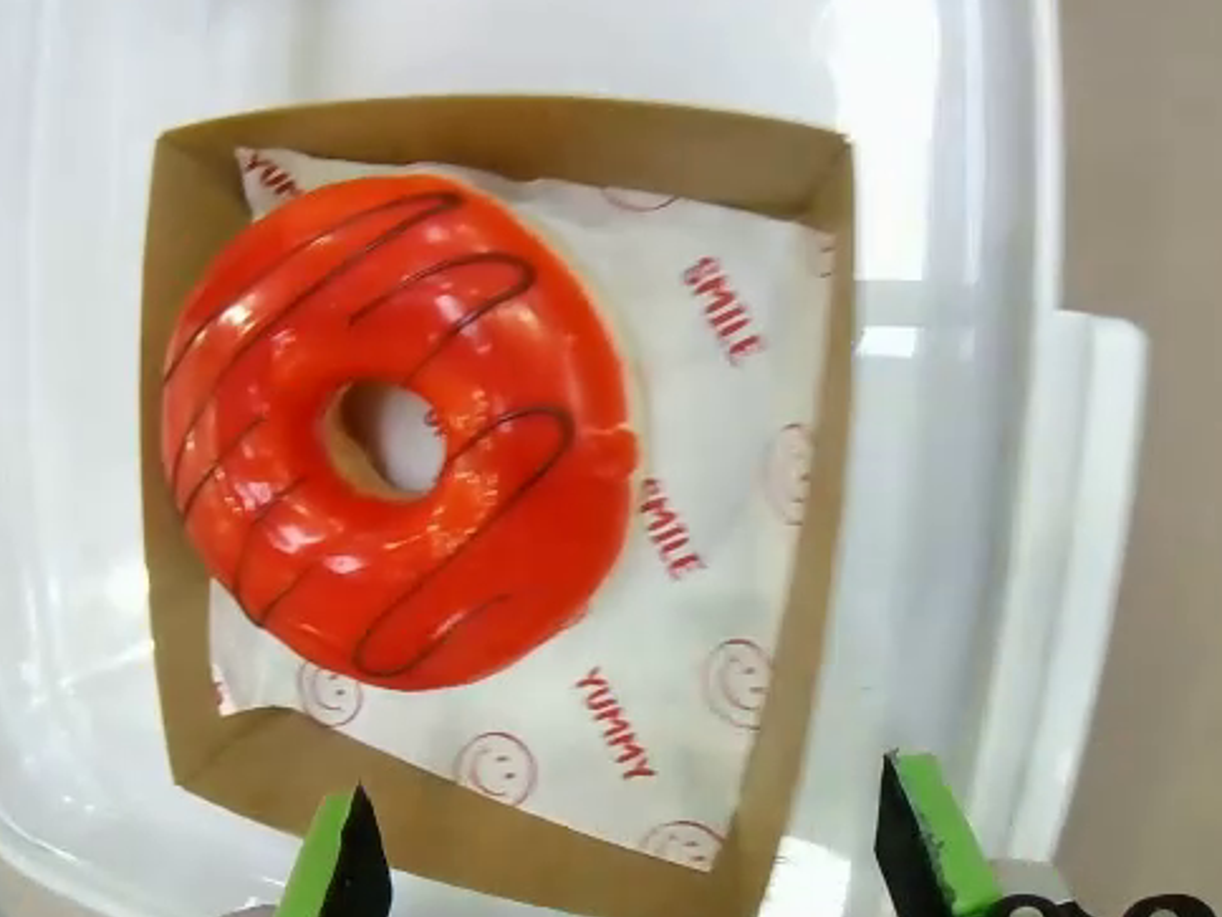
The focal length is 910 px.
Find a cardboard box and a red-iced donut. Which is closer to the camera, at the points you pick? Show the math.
Cardboard box: at (268, 761), depth ≈ 19.5 cm
Red-iced donut: at (402, 281), depth ≈ 14.0 cm
Depths: 14.0 < 19.5
Closer: red-iced donut
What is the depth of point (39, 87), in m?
0.190
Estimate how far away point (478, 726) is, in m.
0.193
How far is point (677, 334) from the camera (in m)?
0.166
